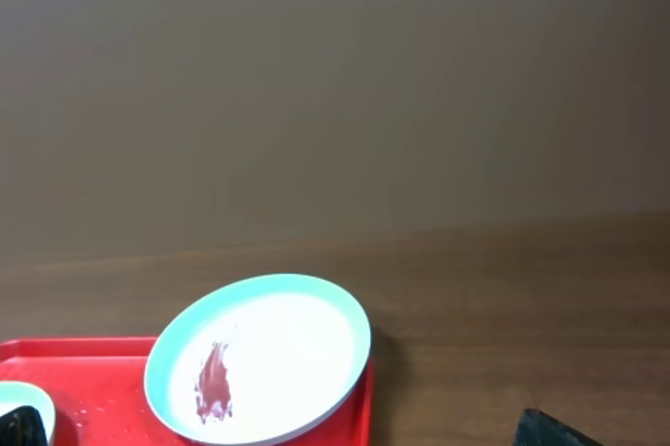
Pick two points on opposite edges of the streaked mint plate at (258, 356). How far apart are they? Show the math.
True span ≈ 17.8 cm
Edge pixels: (149, 399), (368, 326)
Apparent span = √((368 - 149)² + (399 - 326)²) = 231 px
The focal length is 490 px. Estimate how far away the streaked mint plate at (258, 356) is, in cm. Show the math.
Depth = focal length × true span / apparent span = 490 × 17.8 / 231 = 37.8 cm
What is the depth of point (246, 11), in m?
0.536
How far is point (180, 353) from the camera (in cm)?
41.9
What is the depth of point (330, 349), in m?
0.391
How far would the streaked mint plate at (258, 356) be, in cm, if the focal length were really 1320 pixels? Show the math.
Depth = focal length × true span / apparent span = 1320 × 17.8 / 231 = 101.7 cm
